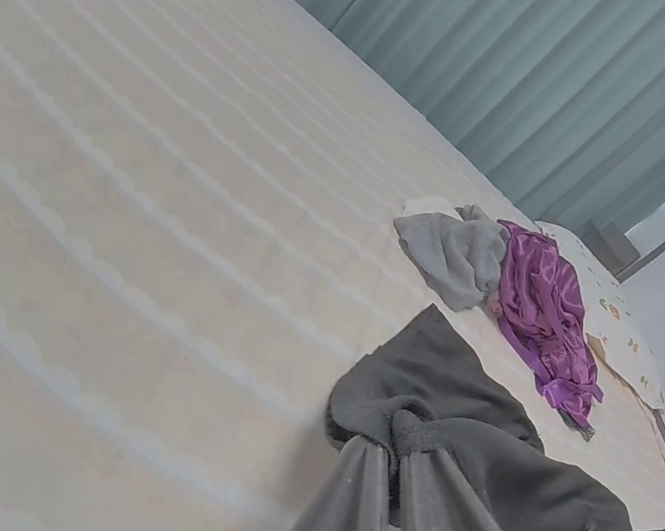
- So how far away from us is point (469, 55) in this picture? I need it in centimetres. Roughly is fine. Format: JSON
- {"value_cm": 138}
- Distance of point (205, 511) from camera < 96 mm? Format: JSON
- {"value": false}
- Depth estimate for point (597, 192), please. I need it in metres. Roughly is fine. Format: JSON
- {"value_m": 1.46}
